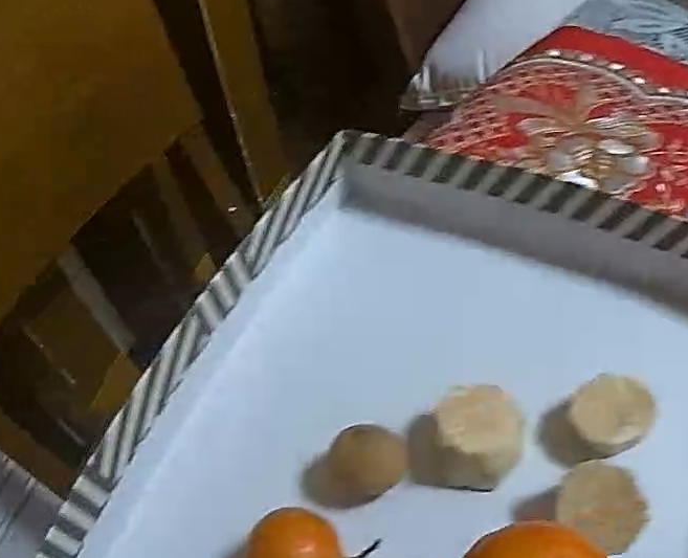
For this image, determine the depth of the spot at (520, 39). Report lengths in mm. ~713 mm
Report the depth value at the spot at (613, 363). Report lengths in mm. ~231 mm
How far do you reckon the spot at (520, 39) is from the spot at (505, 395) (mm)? ~614 mm
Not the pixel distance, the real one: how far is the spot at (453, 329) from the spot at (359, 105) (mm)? ~684 mm
